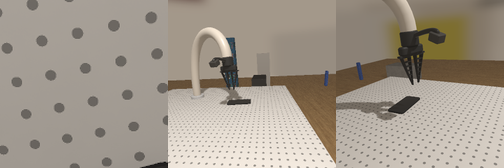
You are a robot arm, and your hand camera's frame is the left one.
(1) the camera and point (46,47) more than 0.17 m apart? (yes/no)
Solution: yes
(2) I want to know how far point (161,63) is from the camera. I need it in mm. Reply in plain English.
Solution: From the lens, point (161,63) is about 250 mm away.
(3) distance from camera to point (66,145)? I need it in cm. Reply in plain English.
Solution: Seen from the camera, point (66,145) lies at a depth of 27.0 cm.
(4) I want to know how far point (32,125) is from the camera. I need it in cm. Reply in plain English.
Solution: The distance from the camera to point (32,125) is 26.7 cm.
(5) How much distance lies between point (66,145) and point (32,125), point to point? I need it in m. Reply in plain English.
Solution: From point (66,145) to point (32,125) it is 0.026 m.
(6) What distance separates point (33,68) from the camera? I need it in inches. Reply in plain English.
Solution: In camera coordinates, point (33,68) has a depth of 10.0 in.
